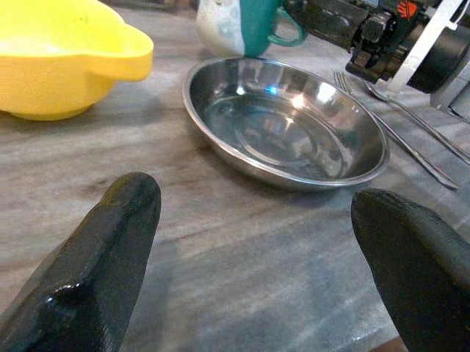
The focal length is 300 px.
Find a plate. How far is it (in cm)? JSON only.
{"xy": [286, 121], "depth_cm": 26.2}
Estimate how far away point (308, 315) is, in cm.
15.1
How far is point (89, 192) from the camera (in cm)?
16.8
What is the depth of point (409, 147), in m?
0.295
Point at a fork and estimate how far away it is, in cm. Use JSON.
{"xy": [417, 155], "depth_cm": 29.0}
